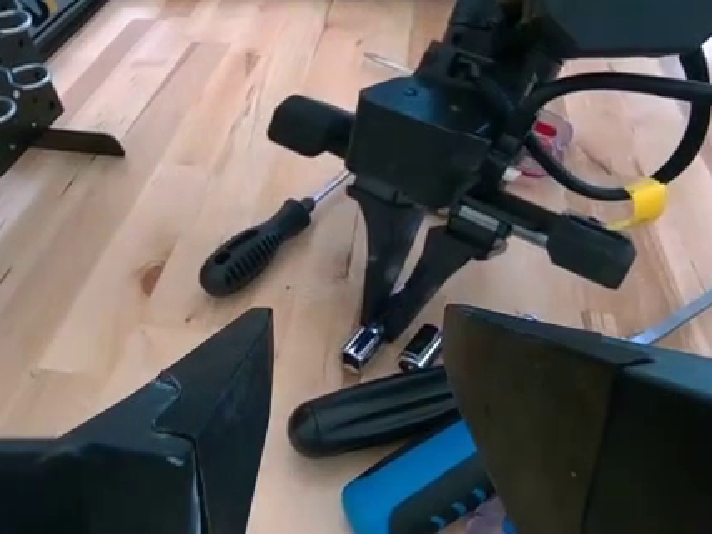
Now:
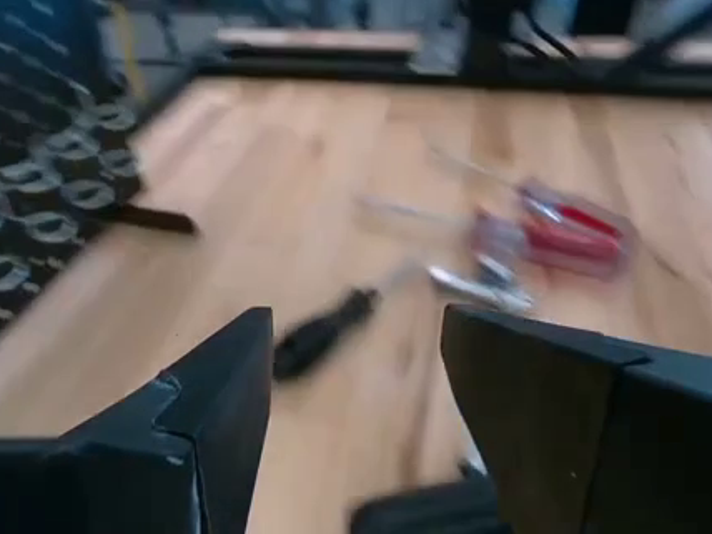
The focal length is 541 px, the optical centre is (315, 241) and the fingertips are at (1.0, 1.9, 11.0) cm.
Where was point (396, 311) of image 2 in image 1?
[336, 221]
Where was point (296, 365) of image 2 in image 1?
[233, 278]
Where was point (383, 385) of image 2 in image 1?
[324, 293]
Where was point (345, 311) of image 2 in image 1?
[283, 226]
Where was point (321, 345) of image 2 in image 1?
[262, 260]
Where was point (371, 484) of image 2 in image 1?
[316, 387]
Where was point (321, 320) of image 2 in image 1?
[258, 233]
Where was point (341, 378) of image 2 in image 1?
[283, 288]
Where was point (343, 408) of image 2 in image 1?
[285, 318]
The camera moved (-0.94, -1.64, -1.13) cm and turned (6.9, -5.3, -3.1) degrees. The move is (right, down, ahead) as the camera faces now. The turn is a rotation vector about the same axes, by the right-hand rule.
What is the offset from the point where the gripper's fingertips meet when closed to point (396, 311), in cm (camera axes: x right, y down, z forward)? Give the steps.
Match in image 1: (336, 221)
Lens distortion: small
Corrected for the turn = (336, 221) rotated by (-6.9, 5.3, 3.1) degrees = (386, 289)
Disparity in y = 289 − 311 = -22 px
Pixels from centre = 289 − 241 = 48 px
Depth = (focal length × move down − pixels from centre × move ahead) / disparity = (541 × (-1.64) − 48 × (-1.13)) / (-22) = (-887.24 − (-54.24)) / (-22) = -833 / (-22) = 37.9 cm
Right of the camera = (x − centre x) × depth / focal length = (396 − 315) × 37.9 / 541 = 5.7 cm
Down from the camera = (y − centre y) × depth / focal length = (311 − 241) × 37.9 / 541 = 4.9 cm
From the fingertips = (right, down, depth) − fingertips = (5.7, 4.9, 37.9) − (1.0, 1.9, 11.0) = (4.7, 3.0, 26.9) cm
Is that point where the fingertips would close? no
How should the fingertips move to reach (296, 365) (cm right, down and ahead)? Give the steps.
Match in image 1: (233, 278)
Lens distortion: small
Corrected for the turn = (233, 278) rotated by (-6.9, 5.3, 3.1) degrees = (279, 340)
Disparity in y = 340 − 365 = -25 px
Pixels from centre = 340 − 241 = 99 px
Depth = (focal length × move down − pixels from centre × move ahead) / disparity = (541 × (-1.64) − 99 × (-1.13)) / (-25) = (-887.24 − (-111.87)) / (-25) = -775.37 / (-25) = 31.0 cm
Right of the camera = (x − centre x) × depth / focal length = (296 − 315) × 31.0 / 541 = -1.1 cm
Down from the camera = (y − centre y) × depth / focal length = (365 − 241) × 31.0 / 541 = 7.1 cm
From the fingertips = (right, down, depth) − fingertips = (-1.1, 7.1, 31.0) − (1.0, 1.9, 11.0) = (-2.1, 5.2, 20.0) cm
Is that point where the fingertips would close? no
